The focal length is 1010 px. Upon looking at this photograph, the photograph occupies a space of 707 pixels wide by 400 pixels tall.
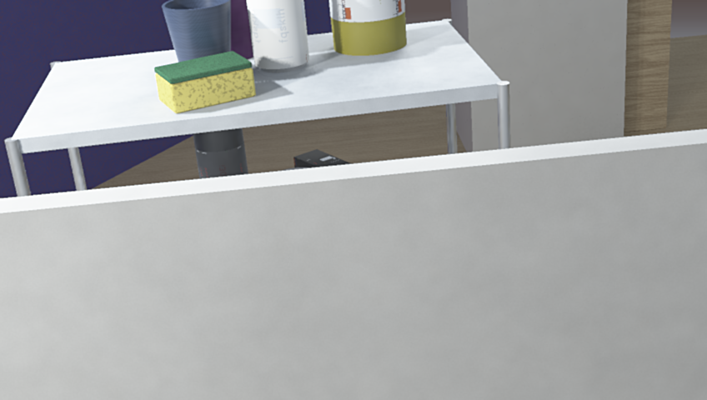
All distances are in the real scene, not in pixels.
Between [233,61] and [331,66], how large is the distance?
5.30 inches

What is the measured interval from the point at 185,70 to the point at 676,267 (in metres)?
0.613

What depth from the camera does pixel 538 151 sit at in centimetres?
54.3

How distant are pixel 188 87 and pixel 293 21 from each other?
0.160 meters

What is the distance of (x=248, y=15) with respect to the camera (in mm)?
1173

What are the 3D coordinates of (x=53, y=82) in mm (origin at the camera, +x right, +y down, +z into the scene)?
(-350, -138, 1176)

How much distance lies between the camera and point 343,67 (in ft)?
3.713

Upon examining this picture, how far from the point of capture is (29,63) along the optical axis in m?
3.953

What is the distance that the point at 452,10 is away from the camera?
4374 millimetres

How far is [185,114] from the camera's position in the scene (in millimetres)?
1023

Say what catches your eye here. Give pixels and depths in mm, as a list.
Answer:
- cup (198, 27): 1078 mm

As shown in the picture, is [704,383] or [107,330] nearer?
[107,330]

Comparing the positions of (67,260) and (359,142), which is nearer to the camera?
(67,260)

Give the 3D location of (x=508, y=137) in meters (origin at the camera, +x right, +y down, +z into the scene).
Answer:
(0.161, -0.065, 1.051)

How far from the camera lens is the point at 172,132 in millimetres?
1012

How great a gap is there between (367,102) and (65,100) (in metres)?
0.339

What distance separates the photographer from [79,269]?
541mm

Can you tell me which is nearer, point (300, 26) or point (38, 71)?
point (300, 26)
